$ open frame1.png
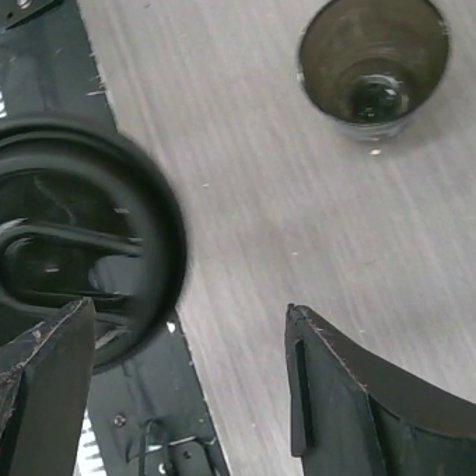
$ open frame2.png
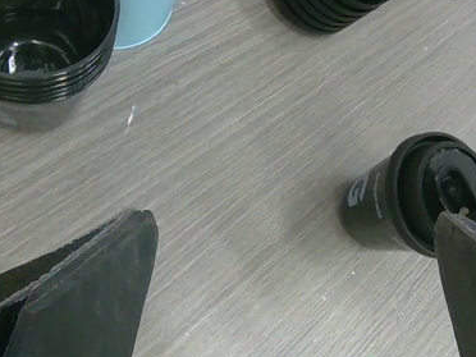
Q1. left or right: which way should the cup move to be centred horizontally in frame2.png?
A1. Right.

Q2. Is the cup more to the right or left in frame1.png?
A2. Right.

